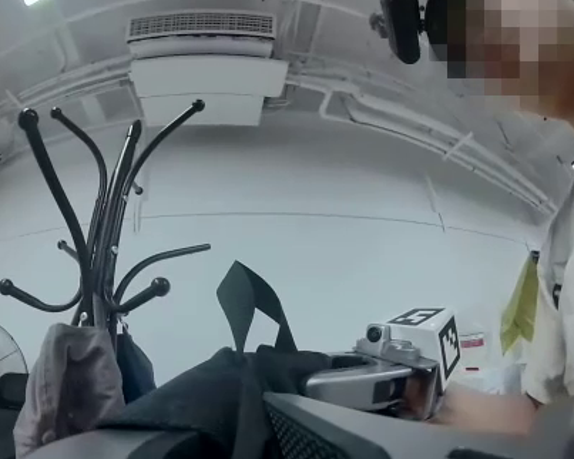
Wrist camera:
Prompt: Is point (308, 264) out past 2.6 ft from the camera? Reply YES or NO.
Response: YES

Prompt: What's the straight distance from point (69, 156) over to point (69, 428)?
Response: 7.4 ft

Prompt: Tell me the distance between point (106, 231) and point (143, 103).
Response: 5.1 ft

